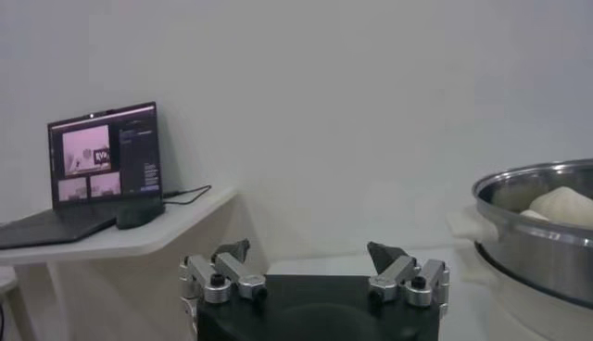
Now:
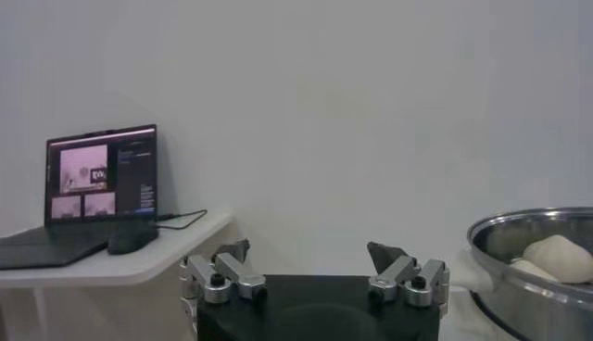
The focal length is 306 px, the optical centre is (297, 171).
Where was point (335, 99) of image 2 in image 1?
[335, 66]
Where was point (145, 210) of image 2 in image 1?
[150, 188]
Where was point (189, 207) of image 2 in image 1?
[194, 183]
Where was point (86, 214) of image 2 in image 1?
[93, 195]
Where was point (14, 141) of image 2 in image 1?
[15, 126]
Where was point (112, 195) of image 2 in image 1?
[117, 175]
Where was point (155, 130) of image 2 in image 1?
[154, 107]
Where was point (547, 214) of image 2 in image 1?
[553, 168]
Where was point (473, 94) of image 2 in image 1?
[476, 53]
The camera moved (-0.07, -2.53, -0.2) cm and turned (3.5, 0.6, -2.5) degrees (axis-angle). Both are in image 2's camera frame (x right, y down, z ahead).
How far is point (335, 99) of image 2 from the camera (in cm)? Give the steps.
In image 1: (335, 66)
Lens distortion: small
With the camera's turn undone = (335, 66) rotated by (-3.5, -0.6, 2.5) degrees = (335, 88)
Shift in y = 88 - 99 = -11 px
Pixels from centre = 88 - 171 = -83 px
Depth = (focal length × move down - pixels from centre × move ahead) / shift = (306 × (-2.53) - (-83) × (-0.2)) / (-11) = (-774.18 - 16.6) / (-11) = -790.78 / (-11) = 71.9 cm
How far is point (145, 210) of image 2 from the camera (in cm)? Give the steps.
In image 1: (150, 188)
Lens distortion: small
With the camera's turn undone = (150, 188) rotated by (-3.5, -0.6, 2.5) degrees = (144, 200)
Shift in y = 200 - 210 = -10 px
Pixels from centre = 200 - 171 = 29 px
Depth = (focal length × move down - pixels from centre × move ahead) / shift = (306 × (-2.53) - 29 × (-0.2)) / (-10) = (-774.18 - (-5.8)) / (-10) = -768.38 / (-10) = 76.8 cm
